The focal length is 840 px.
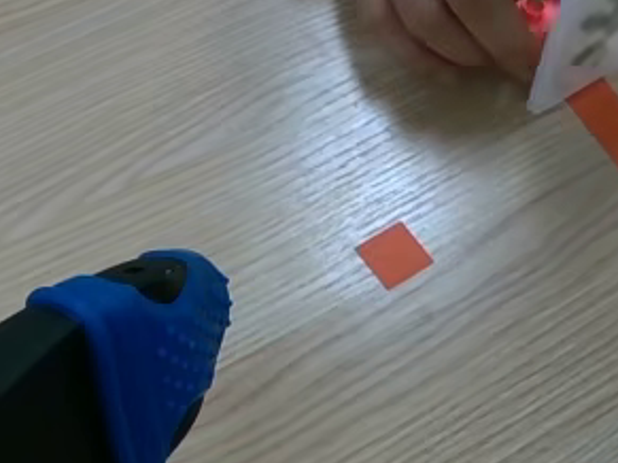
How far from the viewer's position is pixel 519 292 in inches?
11.29

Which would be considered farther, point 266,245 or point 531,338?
point 266,245

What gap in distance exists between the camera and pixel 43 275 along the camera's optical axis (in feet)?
0.99

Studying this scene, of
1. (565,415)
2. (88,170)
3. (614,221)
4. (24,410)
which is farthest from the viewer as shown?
(88,170)

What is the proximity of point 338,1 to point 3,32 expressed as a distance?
13.0cm

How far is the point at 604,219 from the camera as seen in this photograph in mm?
296

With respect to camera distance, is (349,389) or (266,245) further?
(266,245)

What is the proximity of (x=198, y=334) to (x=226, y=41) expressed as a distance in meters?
0.24

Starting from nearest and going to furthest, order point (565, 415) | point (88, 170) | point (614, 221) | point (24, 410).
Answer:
1. point (24, 410)
2. point (565, 415)
3. point (614, 221)
4. point (88, 170)

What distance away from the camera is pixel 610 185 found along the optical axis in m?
0.30

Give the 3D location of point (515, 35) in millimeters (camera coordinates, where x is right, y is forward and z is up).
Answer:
(74, 295, 71)

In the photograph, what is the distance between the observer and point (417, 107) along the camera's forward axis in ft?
1.05

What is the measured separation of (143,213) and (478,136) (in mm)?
126

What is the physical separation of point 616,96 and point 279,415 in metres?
0.18

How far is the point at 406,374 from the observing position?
0.28 metres

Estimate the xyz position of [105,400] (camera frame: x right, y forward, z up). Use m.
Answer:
(-0.023, 0.099, -0.019)

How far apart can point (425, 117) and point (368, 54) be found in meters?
0.04

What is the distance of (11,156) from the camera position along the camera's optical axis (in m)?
0.32

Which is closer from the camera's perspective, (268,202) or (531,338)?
(531,338)

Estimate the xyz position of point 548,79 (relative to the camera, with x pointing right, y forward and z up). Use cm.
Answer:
(8.6, 29.2, 5.5)

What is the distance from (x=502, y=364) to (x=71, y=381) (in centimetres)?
20.7

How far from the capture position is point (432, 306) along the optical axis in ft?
0.94

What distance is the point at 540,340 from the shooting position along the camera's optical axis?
0.28 m
